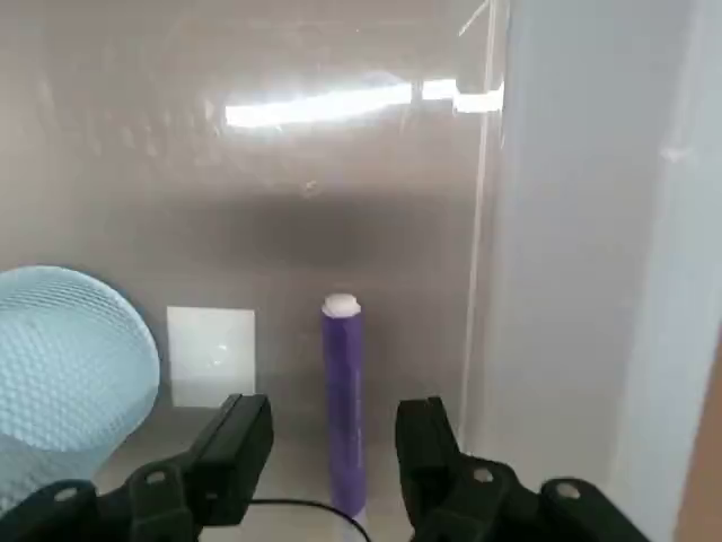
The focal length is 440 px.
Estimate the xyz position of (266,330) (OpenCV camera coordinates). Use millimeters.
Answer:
(-40, 23, 181)

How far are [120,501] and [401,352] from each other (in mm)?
117

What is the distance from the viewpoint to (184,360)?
0.18 metres

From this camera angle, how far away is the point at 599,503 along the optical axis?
0.09 meters

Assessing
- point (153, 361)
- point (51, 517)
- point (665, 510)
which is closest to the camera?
point (51, 517)

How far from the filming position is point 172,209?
167 millimetres

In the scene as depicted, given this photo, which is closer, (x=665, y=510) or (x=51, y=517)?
(x=51, y=517)

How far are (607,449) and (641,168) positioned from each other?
0.420 ft

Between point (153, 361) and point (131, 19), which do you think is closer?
point (131, 19)

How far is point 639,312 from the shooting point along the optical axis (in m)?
0.19

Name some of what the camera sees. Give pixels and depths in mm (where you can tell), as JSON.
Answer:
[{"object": "blue pencil holder", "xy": [67, 373], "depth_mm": 129}, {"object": "clear plastic box", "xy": [564, 227]}, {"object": "purple marker", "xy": [341, 394], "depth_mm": 183}]

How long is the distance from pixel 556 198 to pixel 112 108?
172 millimetres

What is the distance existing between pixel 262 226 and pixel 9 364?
0.09m

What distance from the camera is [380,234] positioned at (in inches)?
6.82

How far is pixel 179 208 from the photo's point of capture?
16.7 cm

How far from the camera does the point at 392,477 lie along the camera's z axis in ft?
0.66

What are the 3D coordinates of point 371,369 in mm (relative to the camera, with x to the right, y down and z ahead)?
(3, 40, 187)

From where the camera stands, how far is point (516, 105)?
16.4 cm
